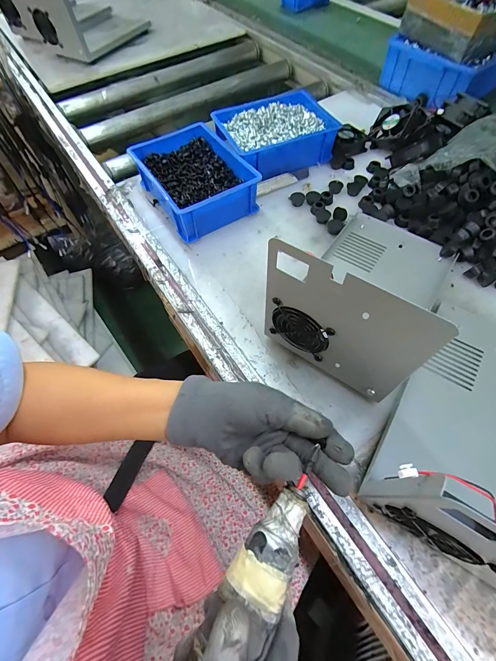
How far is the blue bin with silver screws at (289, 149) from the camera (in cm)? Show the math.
Edge pixels: (232, 148), (337, 121)
Physical size ~ 20.1 cm
Size in the image = sqrt((337 - 232)**2 + (148 - 121)**2) = 108 px
Focal length ~ 310 px
Depth = focal length * physical size / size in the image = 310 * 20.1 / 108 = 57.7 cm
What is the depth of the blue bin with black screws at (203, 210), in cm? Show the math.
Edge pixels: (179, 129), (225, 226)
Physical size ~ 17.9 cm
Size in the image = sqrt((225 - 179)**2 + (226 - 129)**2) = 107 px
Depth = focal length * physical size / size in the image = 310 * 17.9 / 107 = 51.9 cm
